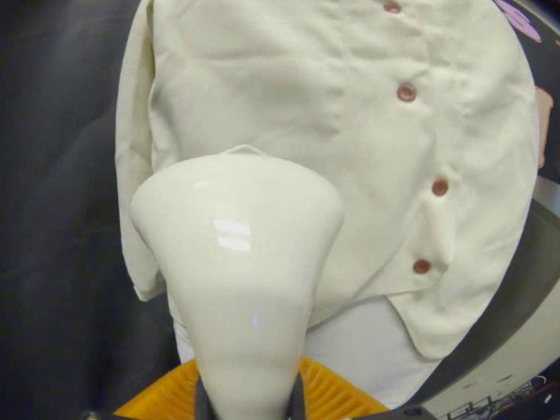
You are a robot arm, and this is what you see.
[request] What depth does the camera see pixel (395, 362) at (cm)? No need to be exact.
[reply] 22 centimetres
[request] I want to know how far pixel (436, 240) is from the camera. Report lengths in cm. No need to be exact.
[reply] 20 centimetres
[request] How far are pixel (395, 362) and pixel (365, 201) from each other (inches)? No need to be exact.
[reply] 8 inches
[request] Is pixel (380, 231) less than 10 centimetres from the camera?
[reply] no
